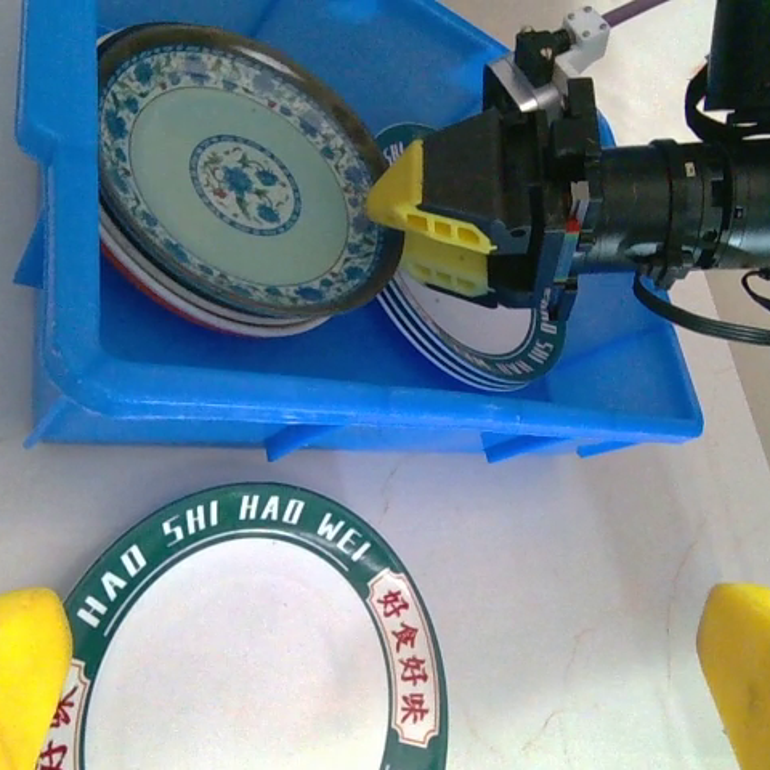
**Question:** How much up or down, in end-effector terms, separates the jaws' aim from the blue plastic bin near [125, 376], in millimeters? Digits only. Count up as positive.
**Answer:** +3

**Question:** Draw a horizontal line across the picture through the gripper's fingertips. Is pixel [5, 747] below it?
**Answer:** yes

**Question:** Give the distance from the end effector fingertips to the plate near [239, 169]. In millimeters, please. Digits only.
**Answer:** 244

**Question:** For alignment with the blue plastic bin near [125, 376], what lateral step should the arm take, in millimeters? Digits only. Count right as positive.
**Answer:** -66

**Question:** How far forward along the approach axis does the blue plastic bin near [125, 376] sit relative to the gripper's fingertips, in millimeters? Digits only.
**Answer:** 79

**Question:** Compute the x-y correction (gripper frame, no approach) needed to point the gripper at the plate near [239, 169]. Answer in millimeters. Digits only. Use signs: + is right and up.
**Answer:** (-64, +36)

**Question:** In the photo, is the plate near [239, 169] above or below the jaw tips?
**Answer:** above

